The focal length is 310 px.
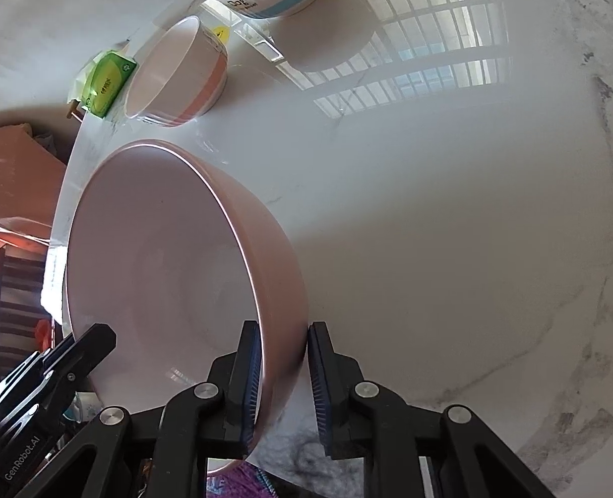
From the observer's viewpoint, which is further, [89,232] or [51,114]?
[51,114]

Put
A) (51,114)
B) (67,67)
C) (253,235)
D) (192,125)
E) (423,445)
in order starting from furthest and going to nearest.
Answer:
(51,114) > (67,67) > (192,125) > (253,235) > (423,445)

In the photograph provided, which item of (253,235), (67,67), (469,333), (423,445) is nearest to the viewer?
(423,445)

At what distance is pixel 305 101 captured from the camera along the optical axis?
0.197 m

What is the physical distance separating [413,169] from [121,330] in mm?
193

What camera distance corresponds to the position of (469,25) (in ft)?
0.454

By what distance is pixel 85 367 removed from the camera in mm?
131

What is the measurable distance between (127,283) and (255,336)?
0.381 ft

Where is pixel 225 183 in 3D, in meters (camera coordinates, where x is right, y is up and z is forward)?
(-0.027, 0.022, 0.099)

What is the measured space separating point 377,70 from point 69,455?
22.8 cm

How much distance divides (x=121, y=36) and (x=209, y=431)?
1660 millimetres

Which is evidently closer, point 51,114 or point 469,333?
point 469,333

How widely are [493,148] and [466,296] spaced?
0.073 metres

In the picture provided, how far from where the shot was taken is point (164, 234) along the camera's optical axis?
16.4 cm

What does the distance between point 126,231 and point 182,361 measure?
0.278 feet

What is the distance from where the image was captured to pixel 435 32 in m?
0.151

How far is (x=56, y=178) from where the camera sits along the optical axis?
66.75 inches

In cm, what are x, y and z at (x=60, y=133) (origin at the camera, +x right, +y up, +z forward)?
(-190.7, 92.7, 173.8)

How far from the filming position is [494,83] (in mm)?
129

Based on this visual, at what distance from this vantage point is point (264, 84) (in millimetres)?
224

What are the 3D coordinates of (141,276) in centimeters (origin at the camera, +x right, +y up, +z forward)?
(-10.0, -1.7, 17.1)

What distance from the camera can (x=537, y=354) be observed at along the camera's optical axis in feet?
0.332

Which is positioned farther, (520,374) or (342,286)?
(342,286)
